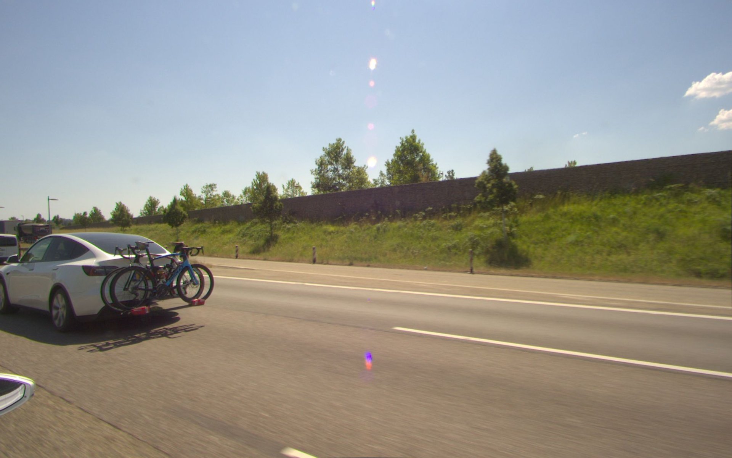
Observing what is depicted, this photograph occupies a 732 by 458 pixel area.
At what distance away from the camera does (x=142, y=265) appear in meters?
5.75

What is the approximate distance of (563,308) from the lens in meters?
8.24

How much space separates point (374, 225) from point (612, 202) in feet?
52.6

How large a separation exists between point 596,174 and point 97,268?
80.8 feet

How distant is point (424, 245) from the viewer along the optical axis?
2461 cm

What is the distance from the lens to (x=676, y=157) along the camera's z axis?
2006 centimetres

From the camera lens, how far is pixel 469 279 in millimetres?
14228

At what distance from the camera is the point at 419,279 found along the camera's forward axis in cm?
1414

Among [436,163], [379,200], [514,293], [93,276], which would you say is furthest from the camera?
[436,163]

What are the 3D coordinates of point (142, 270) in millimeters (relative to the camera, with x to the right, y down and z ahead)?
(-3434, 506, 5740)

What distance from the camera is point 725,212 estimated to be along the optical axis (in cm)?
1720

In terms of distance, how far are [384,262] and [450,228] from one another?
5.44 metres

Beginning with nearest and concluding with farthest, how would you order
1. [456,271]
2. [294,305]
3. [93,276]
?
1. [93,276]
2. [294,305]
3. [456,271]

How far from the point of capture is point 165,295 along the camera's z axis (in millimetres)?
5728

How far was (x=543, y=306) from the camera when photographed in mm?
8317

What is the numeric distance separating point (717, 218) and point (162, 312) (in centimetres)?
2174

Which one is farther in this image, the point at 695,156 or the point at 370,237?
the point at 370,237

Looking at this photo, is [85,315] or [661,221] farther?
[661,221]

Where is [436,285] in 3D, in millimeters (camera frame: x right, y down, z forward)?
(2318, 1562, 12361)

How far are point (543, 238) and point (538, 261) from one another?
210 cm

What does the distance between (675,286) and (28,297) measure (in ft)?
57.6

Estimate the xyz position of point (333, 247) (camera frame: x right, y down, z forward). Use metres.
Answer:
(-2.61, 0.88, 29.53)
